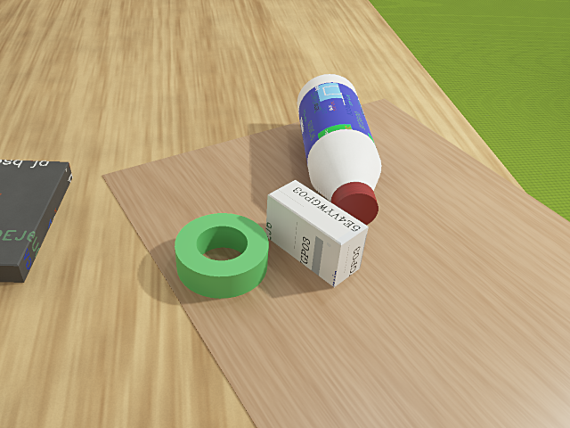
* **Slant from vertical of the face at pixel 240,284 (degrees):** 0
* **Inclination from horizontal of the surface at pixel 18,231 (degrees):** 0
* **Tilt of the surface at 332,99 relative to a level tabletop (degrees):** 9
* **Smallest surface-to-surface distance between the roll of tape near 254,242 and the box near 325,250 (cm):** 1
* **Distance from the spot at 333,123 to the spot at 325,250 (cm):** 11
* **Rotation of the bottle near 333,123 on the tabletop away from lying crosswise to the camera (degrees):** 86
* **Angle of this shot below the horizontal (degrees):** 39
